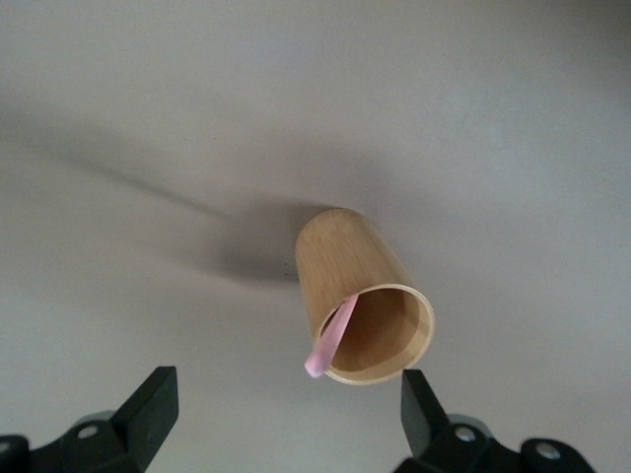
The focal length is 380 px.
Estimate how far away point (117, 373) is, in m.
0.378
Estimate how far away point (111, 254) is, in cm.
32.4
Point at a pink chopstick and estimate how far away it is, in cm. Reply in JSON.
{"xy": [334, 341], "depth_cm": 23.1}
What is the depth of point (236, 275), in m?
0.351
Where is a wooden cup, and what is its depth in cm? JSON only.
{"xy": [344, 267], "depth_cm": 25.8}
